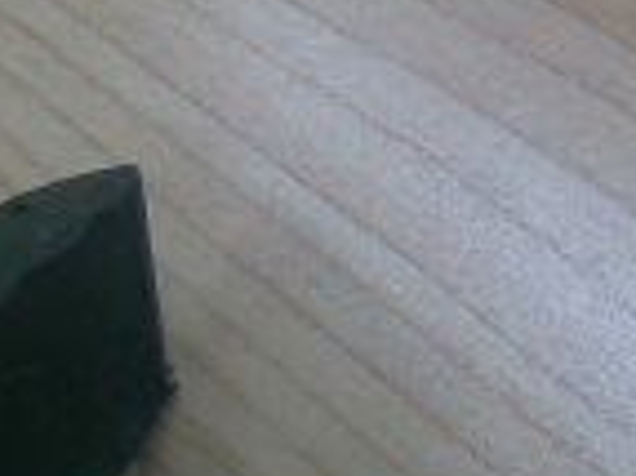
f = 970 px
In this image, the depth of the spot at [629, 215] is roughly 101 mm.
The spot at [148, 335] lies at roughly 88 mm from the camera.
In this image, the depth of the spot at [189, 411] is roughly 104 mm.
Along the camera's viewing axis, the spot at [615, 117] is 105 mm out.
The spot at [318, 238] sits 107 mm from the camera.
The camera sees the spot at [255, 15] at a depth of 119 mm.
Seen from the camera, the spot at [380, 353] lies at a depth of 102 mm.
